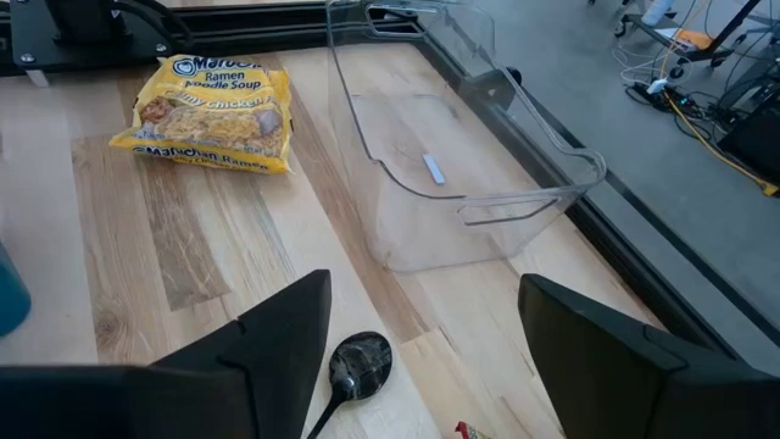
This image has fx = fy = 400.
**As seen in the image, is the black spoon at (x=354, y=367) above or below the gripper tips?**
below

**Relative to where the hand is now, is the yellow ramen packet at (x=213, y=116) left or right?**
left

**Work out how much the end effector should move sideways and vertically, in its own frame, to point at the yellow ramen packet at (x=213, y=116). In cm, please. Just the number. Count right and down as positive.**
(-15.7, -2.3)

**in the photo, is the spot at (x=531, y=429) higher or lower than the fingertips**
lower

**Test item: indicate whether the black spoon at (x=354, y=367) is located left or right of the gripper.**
left

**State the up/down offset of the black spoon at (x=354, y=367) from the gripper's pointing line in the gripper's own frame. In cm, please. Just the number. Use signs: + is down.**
12.5

